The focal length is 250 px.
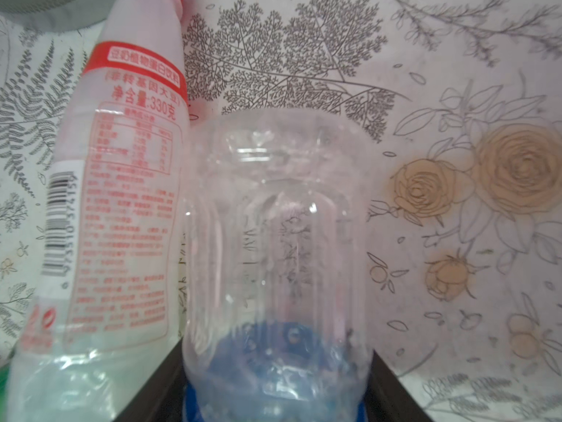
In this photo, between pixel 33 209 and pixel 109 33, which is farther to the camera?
pixel 33 209

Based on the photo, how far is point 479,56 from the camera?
0.387 ft

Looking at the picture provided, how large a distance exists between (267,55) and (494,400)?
0.190 meters

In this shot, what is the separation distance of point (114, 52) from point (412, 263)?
6.30 inches

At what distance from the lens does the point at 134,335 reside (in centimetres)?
9.0

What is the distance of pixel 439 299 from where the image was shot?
117mm

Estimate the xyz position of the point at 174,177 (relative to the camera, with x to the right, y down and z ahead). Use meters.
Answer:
(-0.048, -0.014, 0.108)

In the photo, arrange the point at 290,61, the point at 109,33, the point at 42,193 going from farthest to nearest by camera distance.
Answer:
the point at 42,193 → the point at 290,61 → the point at 109,33

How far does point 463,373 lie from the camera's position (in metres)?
0.114

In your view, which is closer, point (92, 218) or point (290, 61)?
point (92, 218)

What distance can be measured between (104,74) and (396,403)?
5.70 inches

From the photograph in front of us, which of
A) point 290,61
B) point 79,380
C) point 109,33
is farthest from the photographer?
point 290,61

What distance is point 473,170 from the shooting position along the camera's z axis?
0.383ft

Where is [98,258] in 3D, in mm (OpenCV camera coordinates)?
(-66, 16, 87)

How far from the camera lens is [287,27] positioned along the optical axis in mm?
135

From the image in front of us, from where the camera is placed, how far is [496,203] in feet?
0.376

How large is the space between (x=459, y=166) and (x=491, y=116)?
2.6 centimetres

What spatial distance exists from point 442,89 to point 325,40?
0.063 m

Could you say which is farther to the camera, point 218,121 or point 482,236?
point 218,121

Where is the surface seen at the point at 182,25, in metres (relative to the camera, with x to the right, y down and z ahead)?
(-0.061, -0.106, 0.146)

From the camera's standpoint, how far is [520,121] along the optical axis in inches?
4.49

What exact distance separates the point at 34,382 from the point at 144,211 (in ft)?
0.203

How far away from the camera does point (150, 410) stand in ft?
0.198
